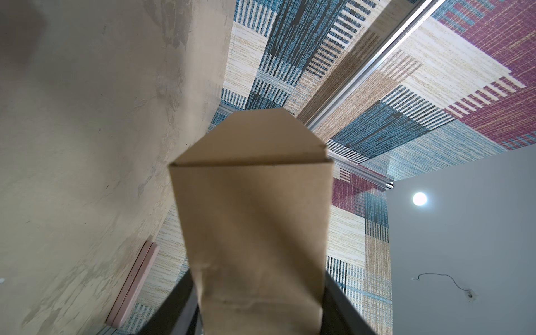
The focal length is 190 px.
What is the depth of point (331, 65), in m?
0.564
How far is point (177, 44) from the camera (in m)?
0.258
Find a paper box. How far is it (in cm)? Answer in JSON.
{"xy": [267, 251], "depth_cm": 6.4}
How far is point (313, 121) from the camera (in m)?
0.692
